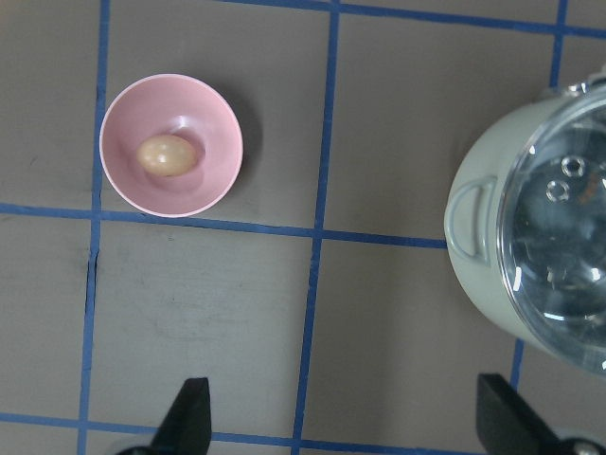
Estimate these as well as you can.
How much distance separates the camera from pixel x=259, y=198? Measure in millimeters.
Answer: 477 millimeters
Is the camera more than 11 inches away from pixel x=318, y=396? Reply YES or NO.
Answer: YES
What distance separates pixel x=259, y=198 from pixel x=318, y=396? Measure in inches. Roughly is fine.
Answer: 9 inches
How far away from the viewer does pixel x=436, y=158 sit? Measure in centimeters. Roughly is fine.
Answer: 48 centimeters
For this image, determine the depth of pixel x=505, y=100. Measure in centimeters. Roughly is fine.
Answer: 47 centimeters
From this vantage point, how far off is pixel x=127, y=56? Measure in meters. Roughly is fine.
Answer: 0.46 meters
